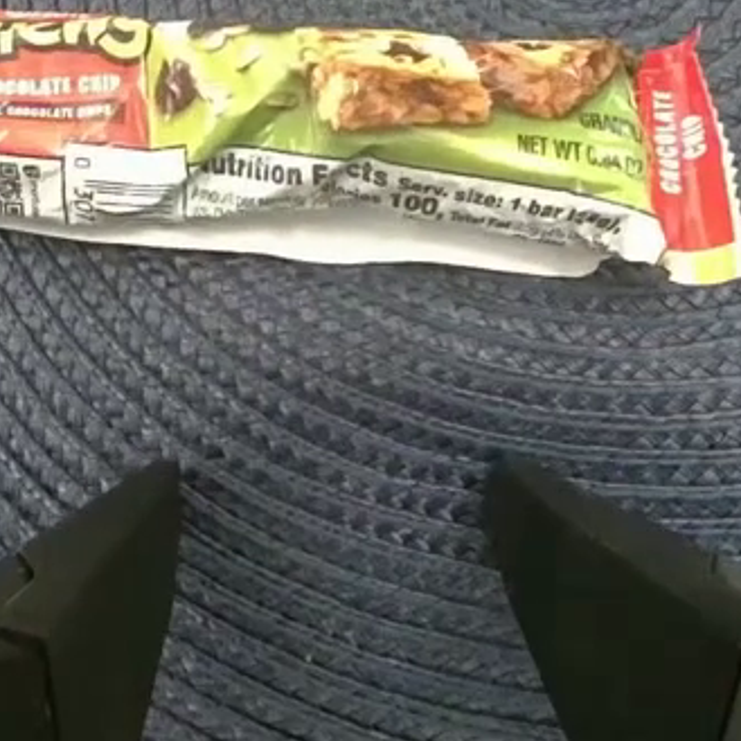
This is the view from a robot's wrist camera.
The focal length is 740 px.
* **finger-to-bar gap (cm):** 5.3
